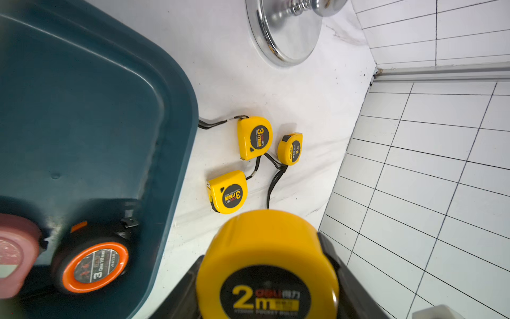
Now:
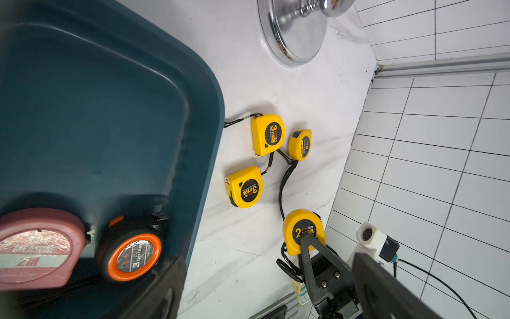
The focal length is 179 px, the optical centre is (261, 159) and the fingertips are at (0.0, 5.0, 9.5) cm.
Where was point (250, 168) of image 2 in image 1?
[234, 172]
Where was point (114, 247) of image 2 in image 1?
[71, 256]
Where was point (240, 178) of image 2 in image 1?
[222, 183]
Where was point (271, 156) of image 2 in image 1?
[258, 161]
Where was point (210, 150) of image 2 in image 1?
[182, 155]
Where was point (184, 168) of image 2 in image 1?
[158, 172]
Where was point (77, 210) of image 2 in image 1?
[33, 215]
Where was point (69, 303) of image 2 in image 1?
[18, 315]
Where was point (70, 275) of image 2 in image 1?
[21, 286]
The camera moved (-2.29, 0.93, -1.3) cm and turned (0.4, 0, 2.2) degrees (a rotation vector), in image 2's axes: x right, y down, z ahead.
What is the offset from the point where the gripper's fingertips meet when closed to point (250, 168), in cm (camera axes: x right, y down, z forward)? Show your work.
Same point in image 1: (234, 172)
Lens distortion: small
Corrected for the turn = (234, 172) rotated by (-0.4, 0, -2.2) degrees = (235, 174)
Parallax in x = 235 - 250 = -15 px
Pixels from centre = 235 - 261 = -26 px
Depth = (focal length * move right - pixels from centre * move ahead) / parallax = (179 * (-2.29) - (-26) * (-1.3)) / (-15) = (-409.91 - 33.8) / (-15) = -443.71 / (-15) = 29.6 cm
Right of the camera: about -1.9 cm
Down from the camera: about 1.3 cm
From the fingertips = (right, down, depth) - fingertips = (-1.9, 1.3, 29.6) - (0.0, 5.0, 9.5) = (-1.9, -3.7, 20.1) cm
Is that point where the fingertips would close? no
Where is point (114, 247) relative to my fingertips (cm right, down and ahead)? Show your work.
Same point in image 1: (71, 256)
Lens distortion: small
Corrected for the turn = (71, 256) rotated by (-0.4, 0, -2.2) degrees = (74, 265)
Parallax in x = 74 - 114 = -40 px
Pixels from centre = 74 - 261 = -187 px
Depth = (focal length * move right - pixels from centre * move ahead) / parallax = (179 * (-2.29) - (-187) * (-1.3)) / (-40) = (-409.91 - 243.1) / (-40) = -653.01 / (-40) = 16.3 cm
Right of the camera: about -13.5 cm
Down from the camera: about 7.5 cm
From the fingertips = (right, down, depth) - fingertips = (-13.5, 7.5, 16.3) - (0.0, 5.0, 9.5) = (-13.5, 2.5, 6.8) cm
Is that point where the fingertips would close? no
